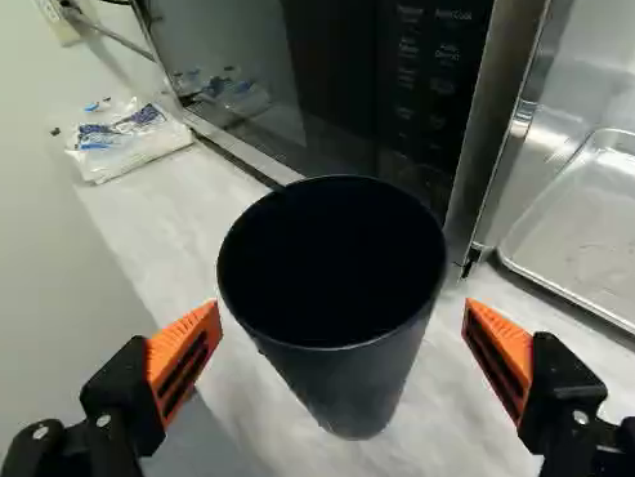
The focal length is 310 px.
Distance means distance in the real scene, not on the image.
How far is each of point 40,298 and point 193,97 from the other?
59.2cm

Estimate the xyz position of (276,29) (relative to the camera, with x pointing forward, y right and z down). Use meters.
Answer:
(0.233, -0.031, -0.159)

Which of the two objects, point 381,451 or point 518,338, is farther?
point 381,451

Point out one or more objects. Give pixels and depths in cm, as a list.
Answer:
- countertop (463, 433): 19.7 cm
- microwave (430, 85): 16.6 cm
- black cup (360, 373): 10.7 cm

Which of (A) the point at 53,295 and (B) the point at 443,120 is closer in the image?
(B) the point at 443,120

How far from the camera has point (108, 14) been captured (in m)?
0.511

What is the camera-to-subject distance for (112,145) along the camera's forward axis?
0.475m

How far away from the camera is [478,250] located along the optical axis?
23.0 cm

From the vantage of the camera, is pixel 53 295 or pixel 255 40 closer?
pixel 255 40

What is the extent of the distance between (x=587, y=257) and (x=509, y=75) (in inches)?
9.49

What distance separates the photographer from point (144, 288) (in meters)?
0.325

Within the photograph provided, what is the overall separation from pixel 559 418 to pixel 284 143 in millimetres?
295

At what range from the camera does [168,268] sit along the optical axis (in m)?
0.341

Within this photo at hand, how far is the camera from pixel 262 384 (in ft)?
0.804

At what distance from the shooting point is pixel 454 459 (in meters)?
0.189

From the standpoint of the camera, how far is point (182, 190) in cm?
43.3

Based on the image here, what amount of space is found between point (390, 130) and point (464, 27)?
7.5 centimetres

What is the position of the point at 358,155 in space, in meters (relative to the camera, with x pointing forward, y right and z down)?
(0.244, 0.033, -0.067)
